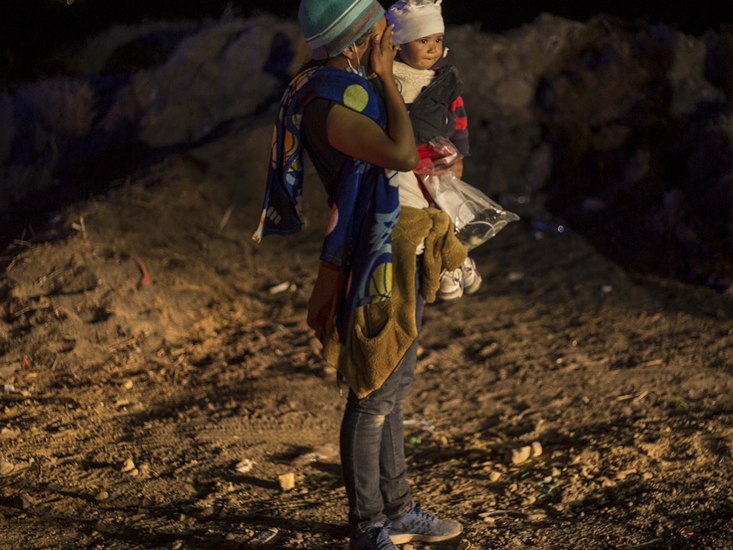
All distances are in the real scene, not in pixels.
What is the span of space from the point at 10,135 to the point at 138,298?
459 centimetres

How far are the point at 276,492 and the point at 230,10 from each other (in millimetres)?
8619

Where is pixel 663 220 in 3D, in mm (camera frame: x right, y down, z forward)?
(2503, -461, 7463)

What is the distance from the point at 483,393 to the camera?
491 cm

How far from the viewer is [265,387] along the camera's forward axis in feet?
16.5

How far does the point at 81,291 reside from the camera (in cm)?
563

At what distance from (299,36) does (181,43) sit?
1452 millimetres

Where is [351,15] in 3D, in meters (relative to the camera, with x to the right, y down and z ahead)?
(-0.04, -0.77, 2.65)

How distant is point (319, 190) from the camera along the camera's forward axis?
8.54 metres

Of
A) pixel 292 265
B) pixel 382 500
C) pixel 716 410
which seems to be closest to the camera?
pixel 382 500

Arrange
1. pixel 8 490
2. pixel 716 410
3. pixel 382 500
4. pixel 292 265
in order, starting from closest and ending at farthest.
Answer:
1. pixel 382 500
2. pixel 8 490
3. pixel 716 410
4. pixel 292 265

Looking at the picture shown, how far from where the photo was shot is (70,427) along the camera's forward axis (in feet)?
14.2

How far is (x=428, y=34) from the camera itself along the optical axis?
2.91 metres

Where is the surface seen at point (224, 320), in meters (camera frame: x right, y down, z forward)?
(-0.95, 0.31, 6.07)

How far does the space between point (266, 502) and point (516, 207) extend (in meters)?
5.36

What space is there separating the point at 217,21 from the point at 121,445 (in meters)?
8.25

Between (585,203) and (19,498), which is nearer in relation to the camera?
(19,498)

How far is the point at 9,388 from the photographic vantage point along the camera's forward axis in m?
4.71

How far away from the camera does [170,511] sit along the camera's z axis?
11.9 ft

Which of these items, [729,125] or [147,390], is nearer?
[147,390]

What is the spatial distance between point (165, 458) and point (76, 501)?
0.55 m

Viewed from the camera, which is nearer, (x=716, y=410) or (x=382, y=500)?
(x=382, y=500)

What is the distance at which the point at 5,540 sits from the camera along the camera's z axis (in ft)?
10.4
